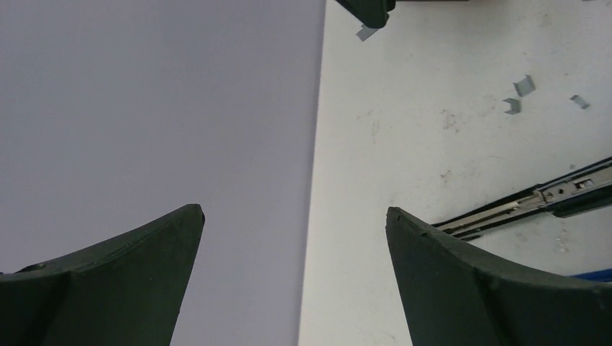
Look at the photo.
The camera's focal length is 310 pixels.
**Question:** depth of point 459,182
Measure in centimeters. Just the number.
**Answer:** 36.0

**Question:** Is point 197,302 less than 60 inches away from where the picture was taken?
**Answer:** Yes

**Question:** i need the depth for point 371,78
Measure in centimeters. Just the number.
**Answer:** 52.7

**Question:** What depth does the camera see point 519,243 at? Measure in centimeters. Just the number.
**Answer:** 29.7

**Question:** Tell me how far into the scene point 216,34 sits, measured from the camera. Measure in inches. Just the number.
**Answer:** 23.3

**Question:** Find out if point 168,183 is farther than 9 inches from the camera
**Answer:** Yes

